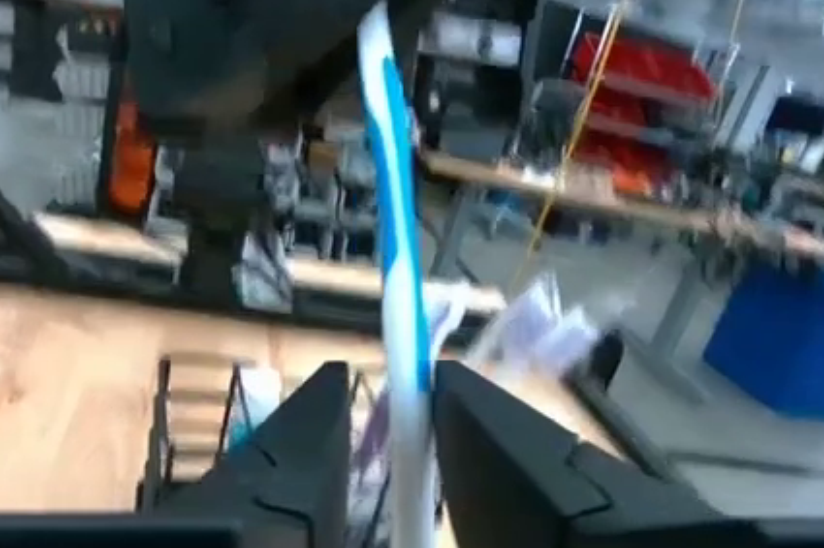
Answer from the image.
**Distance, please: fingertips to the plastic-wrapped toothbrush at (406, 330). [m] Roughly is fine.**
0.01 metres

